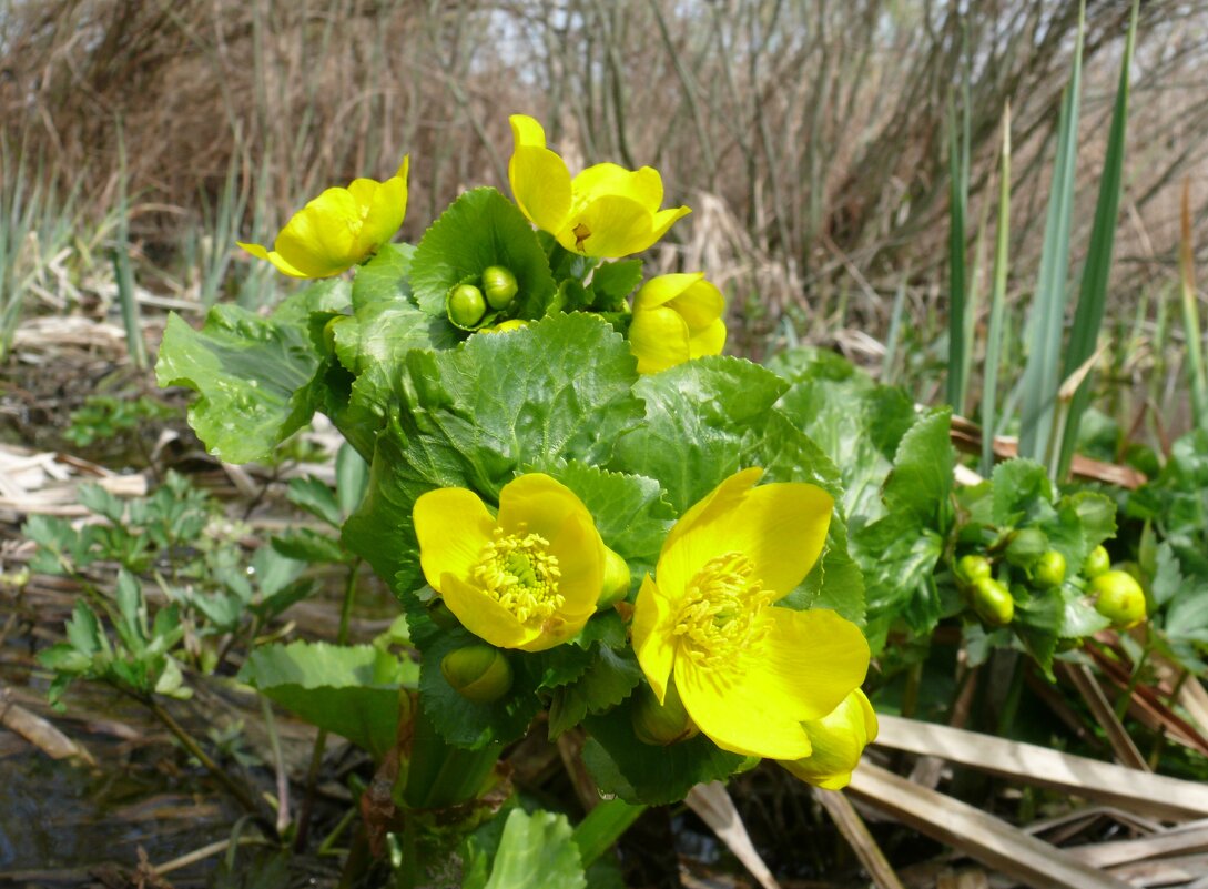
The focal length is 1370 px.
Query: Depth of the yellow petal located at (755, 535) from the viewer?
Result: 211 millimetres
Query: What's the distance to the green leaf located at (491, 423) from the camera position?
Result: 222 millimetres
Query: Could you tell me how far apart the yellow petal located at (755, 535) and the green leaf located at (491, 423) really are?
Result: 46 millimetres
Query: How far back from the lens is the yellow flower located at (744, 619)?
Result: 209 millimetres
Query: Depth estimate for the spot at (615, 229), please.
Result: 241 millimetres
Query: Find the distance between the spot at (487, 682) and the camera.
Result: 205 millimetres
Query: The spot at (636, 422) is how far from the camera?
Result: 226 millimetres
